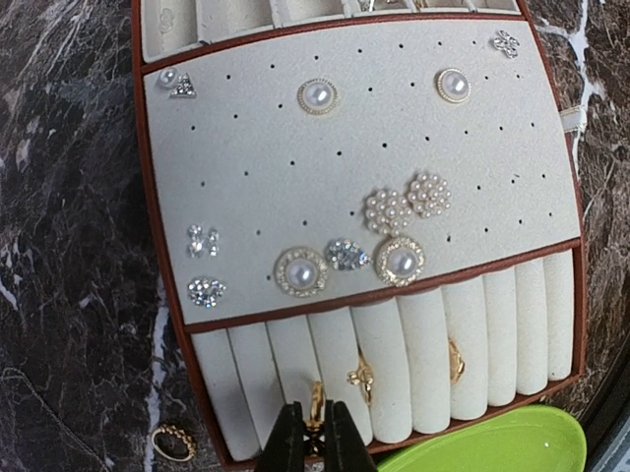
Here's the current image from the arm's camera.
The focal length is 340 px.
<question>Tell me the distance from the viewpoint to pixel (226, 314).</question>
<answer>About 103 millimetres.</answer>
<question>Find the depth of pixel (230, 222).</question>
<answer>About 102 millimetres.</answer>
<question>Of the two, pixel (223, 46) and pixel (336, 458), which is closest to the camera?</question>
<answer>Pixel (336, 458).</answer>
<question>Which one's further back, pixel (124, 271) or pixel (347, 288)?</question>
<answer>Pixel (124, 271).</answer>
<question>If I drew a straight line from pixel (230, 222) to pixel (223, 46), how long would it be?</question>
<answer>About 59 millimetres.</answer>
<question>What's the depth of pixel (419, 157) in this frame?</question>
<answer>About 99 millimetres.</answer>
